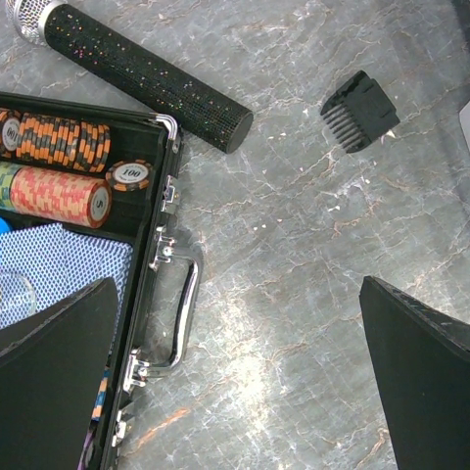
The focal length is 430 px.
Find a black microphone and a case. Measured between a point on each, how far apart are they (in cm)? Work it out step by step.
Black microphone: pixel (146, 69), depth: about 33.3 cm
Case: pixel (155, 188), depth: about 32.1 cm
Offset in the image plane: about 9.6 cm
Depth offset = 33.3 - 32.1 = 1.2 cm
Distance = sqrt(offset in the image plane^2 + depth offset^2) = sqrt(9.6^2 + 1.2^2) = 9.7 cm
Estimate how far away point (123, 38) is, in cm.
34.1
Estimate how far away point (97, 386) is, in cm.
13.0
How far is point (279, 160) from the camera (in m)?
0.349
